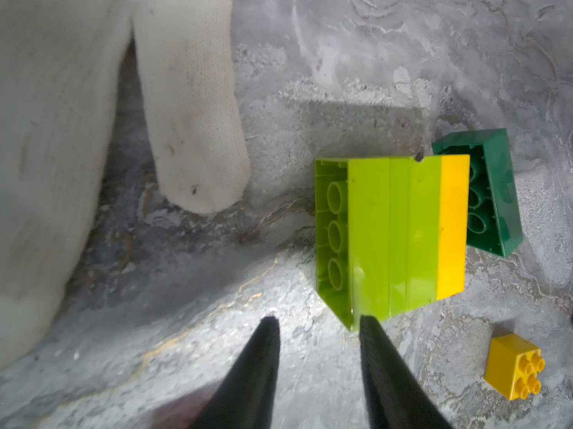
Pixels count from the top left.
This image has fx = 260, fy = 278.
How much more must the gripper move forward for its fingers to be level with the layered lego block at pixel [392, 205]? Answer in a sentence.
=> The forward offset of the layered lego block at pixel [392, 205] from the gripper's fingertips along the gripper's pointing direction is 0.02 meters.
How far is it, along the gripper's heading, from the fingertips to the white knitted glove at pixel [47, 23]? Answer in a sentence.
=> The approach-axis offset between the TCP and the white knitted glove at pixel [47, 23] is 0.02 meters.
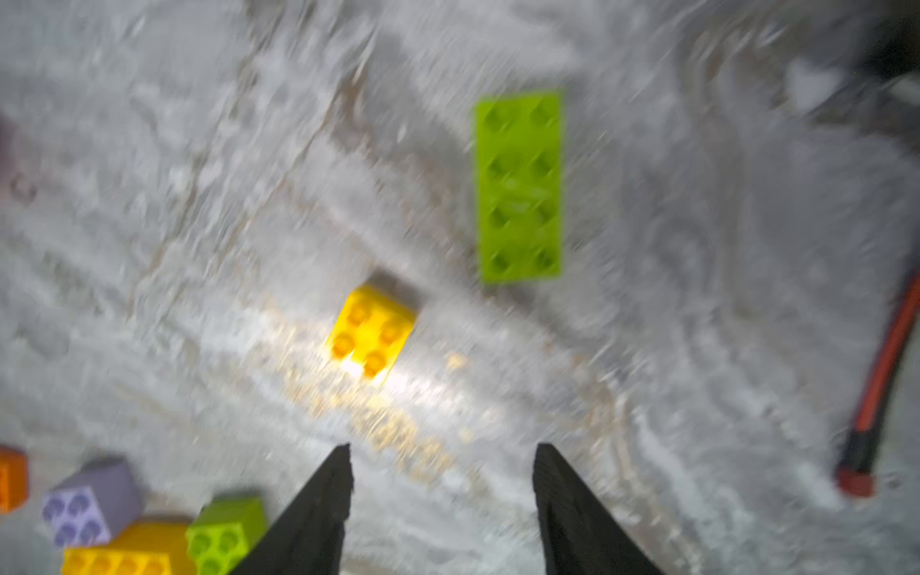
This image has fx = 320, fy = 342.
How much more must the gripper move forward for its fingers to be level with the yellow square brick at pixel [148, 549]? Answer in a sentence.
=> The forward offset of the yellow square brick at pixel [148, 549] from the gripper's fingertips along the gripper's pointing direction is 0.04 meters.
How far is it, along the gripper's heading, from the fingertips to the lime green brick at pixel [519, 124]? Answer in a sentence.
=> The approach-axis offset between the TCP and the lime green brick at pixel [519, 124] is 0.09 meters.
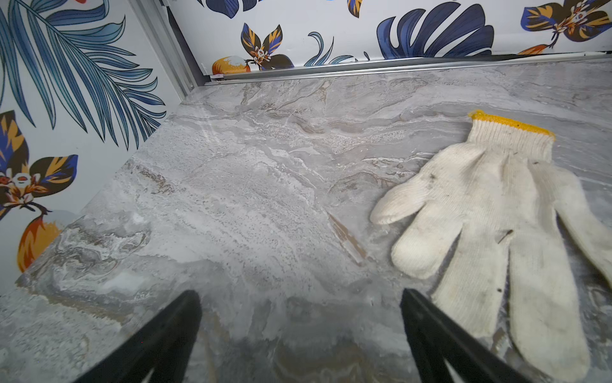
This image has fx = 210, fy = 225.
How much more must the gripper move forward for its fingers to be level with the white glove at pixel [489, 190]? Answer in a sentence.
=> The forward offset of the white glove at pixel [489, 190] from the gripper's fingertips along the gripper's pointing direction is 0.09 meters.
